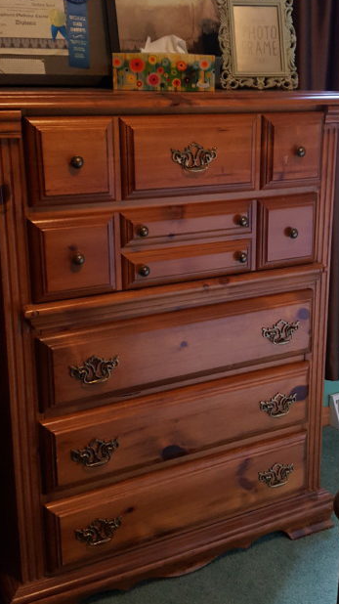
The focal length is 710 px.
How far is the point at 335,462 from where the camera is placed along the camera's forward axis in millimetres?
2480

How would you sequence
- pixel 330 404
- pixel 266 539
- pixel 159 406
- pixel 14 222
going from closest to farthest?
pixel 14 222 < pixel 159 406 < pixel 266 539 < pixel 330 404

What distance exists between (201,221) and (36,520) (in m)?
0.81

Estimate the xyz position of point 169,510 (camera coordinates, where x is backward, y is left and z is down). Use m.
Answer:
(-1.86, 0.00, 0.54)

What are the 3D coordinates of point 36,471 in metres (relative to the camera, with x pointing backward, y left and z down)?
(-1.67, 0.31, 0.40)

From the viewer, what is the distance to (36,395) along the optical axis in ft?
5.32

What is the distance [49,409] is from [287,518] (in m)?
0.85

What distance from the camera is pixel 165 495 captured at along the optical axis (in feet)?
6.02

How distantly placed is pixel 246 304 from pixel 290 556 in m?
0.76

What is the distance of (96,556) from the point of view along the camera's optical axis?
1.80m

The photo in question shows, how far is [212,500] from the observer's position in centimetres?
192

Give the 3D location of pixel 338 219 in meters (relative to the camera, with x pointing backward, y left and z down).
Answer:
(-2.39, -0.57, -0.28)

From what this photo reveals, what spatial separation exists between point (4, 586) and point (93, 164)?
3.50 ft

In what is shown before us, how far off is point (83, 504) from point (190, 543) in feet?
1.20

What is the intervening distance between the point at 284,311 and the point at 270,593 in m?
0.74

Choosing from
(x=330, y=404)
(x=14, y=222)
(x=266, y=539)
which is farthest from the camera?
(x=330, y=404)

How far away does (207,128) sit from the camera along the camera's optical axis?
1.65 meters

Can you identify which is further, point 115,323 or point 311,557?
point 311,557

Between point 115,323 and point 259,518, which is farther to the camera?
point 259,518

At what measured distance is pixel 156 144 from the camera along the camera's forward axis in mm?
1587

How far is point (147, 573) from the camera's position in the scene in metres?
1.87

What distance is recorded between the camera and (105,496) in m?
1.75

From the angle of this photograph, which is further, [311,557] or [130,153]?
[311,557]
